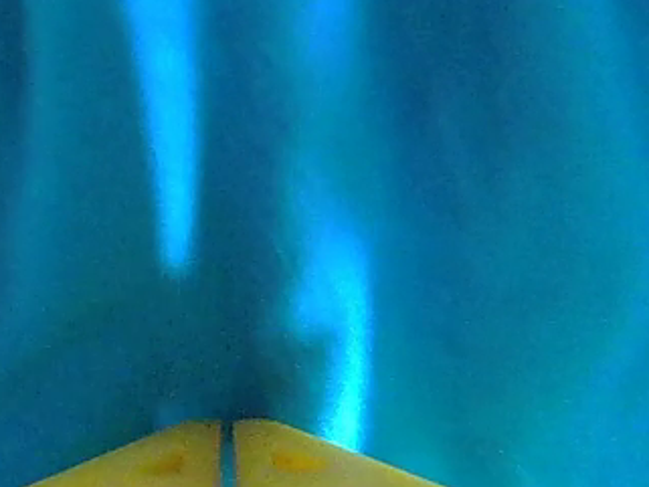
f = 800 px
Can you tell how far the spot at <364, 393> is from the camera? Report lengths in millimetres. About 96 mm.
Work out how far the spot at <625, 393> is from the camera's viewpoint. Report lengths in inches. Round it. Roughly 4 in from the viewpoint.
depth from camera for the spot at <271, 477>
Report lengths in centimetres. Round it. I'd estimate 8 cm.
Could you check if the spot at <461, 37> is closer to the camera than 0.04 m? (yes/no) no
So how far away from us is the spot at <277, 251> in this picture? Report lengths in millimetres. 86 mm.
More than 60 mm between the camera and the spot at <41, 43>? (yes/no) yes
